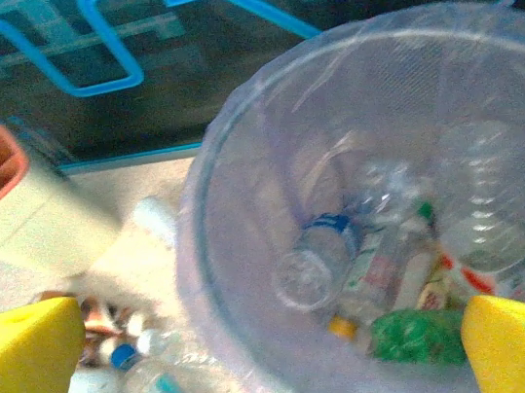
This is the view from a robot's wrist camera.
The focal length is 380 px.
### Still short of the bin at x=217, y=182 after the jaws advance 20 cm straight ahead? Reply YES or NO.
NO.

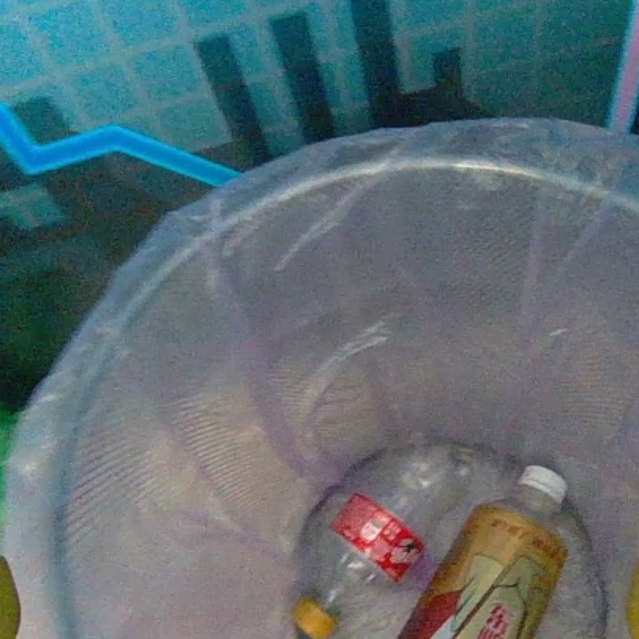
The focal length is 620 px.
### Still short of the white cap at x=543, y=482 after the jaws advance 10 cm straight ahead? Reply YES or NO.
YES.

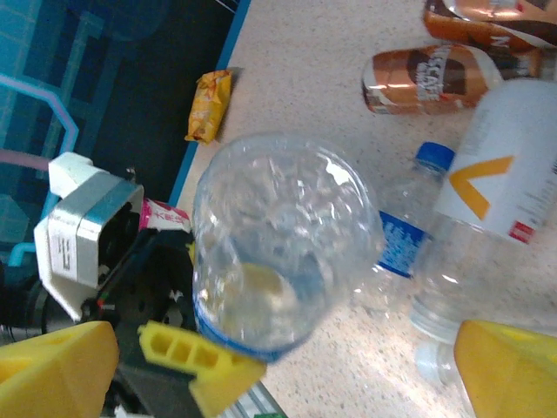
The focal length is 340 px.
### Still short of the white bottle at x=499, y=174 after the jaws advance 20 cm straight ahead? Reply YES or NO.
NO.

